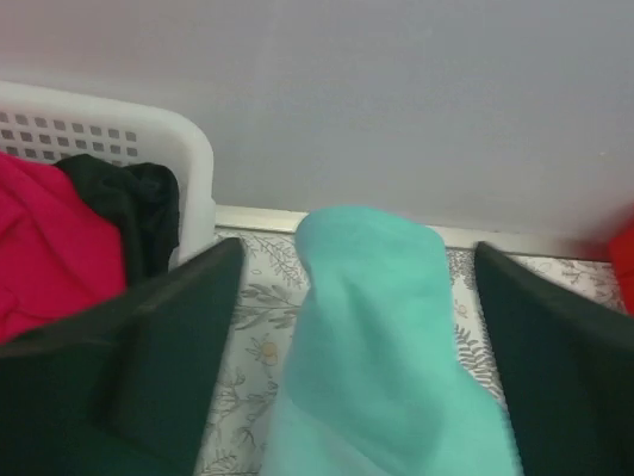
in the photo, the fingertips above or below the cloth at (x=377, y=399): Above.
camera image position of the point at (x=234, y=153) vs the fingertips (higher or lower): Higher.
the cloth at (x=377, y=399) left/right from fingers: 0.8 centimeters to the right.
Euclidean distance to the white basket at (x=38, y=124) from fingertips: 24.8 centimeters.
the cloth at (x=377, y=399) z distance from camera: 17.1 centimeters.
